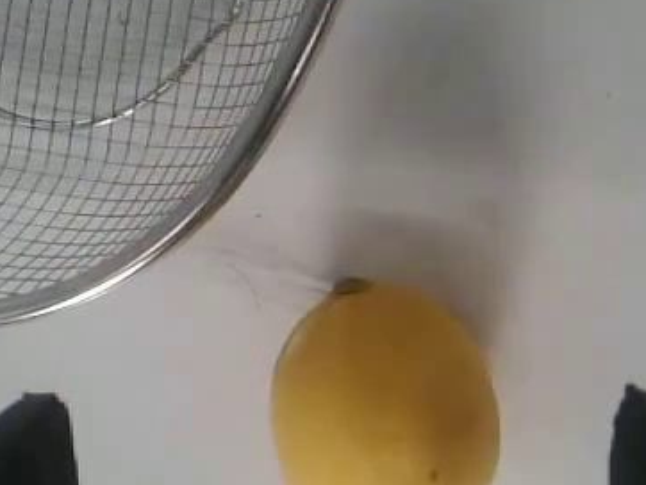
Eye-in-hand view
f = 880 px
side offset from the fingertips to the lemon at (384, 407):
right by 1.0 cm
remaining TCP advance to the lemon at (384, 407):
7.7 cm
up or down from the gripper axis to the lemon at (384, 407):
down
